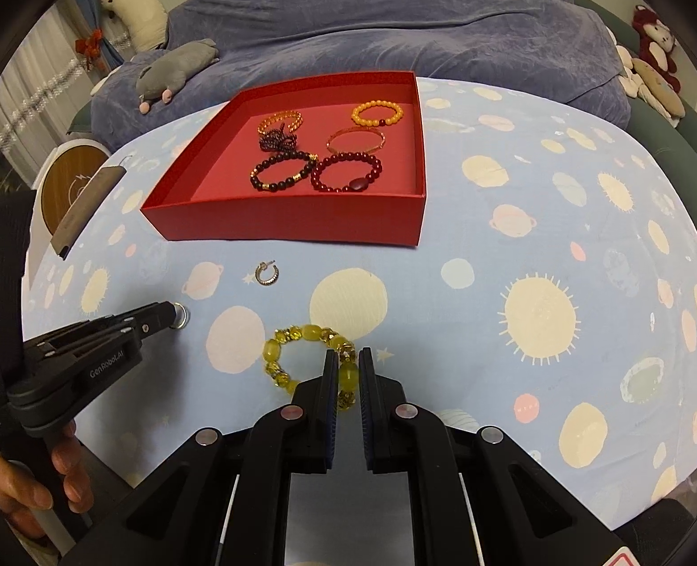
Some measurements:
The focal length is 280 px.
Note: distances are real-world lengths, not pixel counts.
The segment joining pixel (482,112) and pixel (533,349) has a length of 30.5 centimetres.
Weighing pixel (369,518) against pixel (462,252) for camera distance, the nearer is pixel (369,518).
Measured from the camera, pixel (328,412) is 7.7 centimetres away.
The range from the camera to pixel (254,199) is 17.0 centimetres.
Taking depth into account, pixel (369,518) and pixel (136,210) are 42.1 centimetres apart.
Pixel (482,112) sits 28.2 centimetres from the camera.
